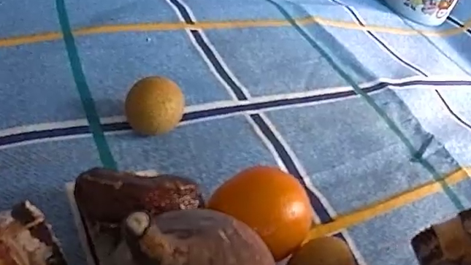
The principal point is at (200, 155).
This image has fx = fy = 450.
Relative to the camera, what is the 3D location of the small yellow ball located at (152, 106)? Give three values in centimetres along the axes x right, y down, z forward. (-1.6, -2.5, 18.7)
